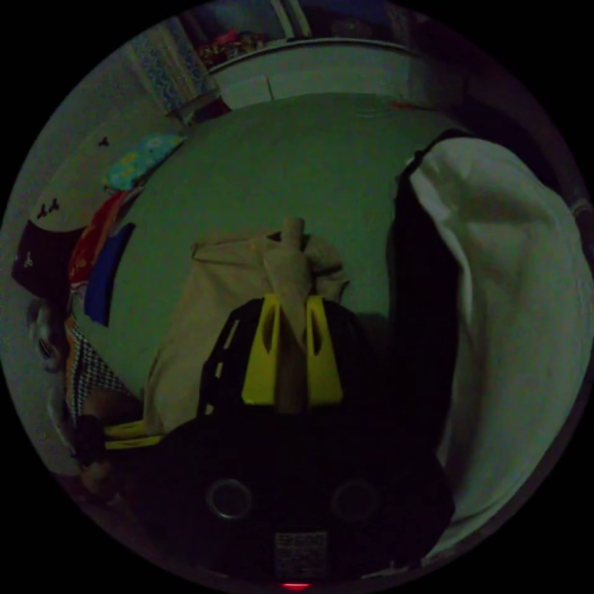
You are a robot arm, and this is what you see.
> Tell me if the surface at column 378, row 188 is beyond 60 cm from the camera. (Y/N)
N.
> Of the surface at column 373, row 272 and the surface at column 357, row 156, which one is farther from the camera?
surface at column 357, row 156
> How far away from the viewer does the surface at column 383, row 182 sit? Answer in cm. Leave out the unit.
24.5
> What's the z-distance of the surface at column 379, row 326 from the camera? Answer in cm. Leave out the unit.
19.0
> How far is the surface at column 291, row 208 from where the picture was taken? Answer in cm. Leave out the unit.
26.1
